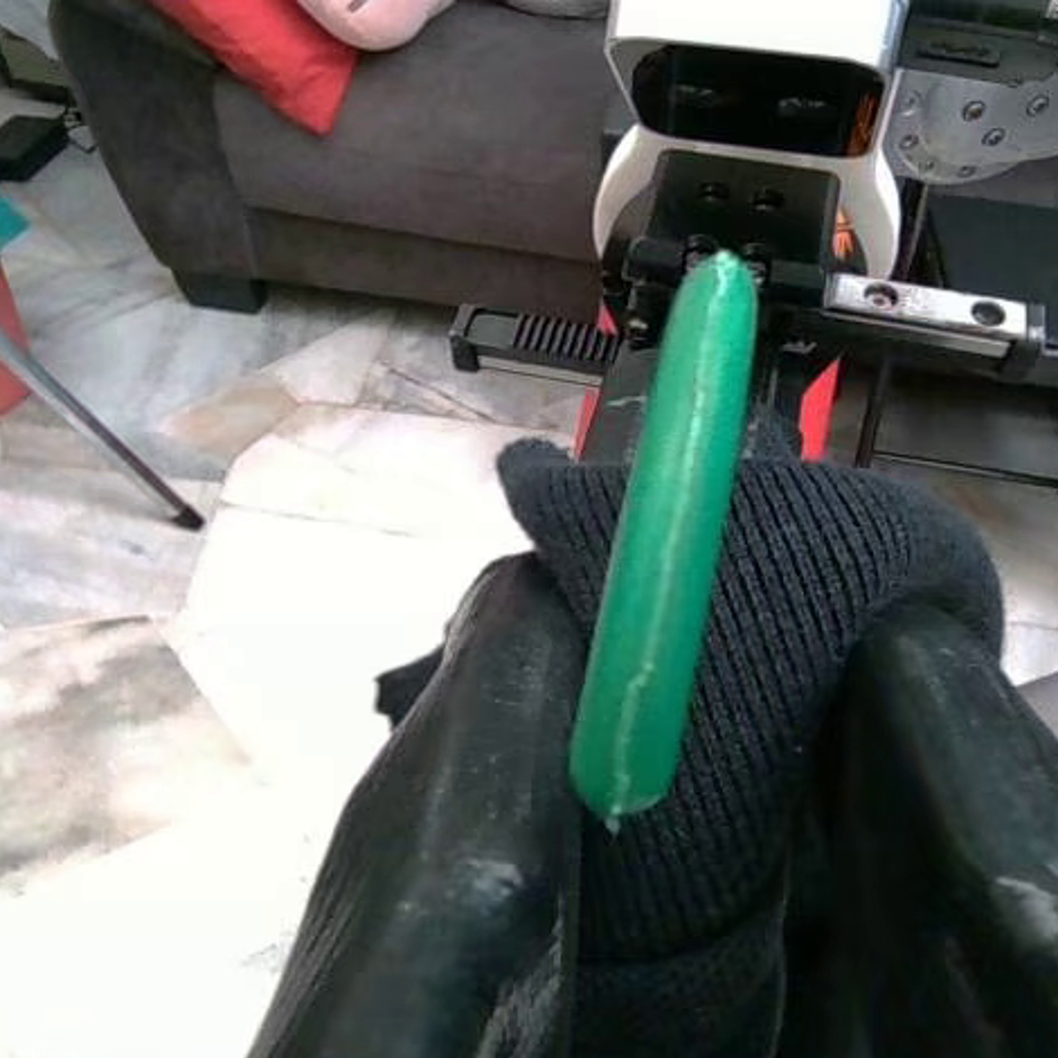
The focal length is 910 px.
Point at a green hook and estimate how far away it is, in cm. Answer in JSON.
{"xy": [653, 613], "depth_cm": 6.5}
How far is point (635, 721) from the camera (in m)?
0.065
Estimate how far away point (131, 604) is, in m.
1.075
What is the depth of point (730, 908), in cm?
7.9
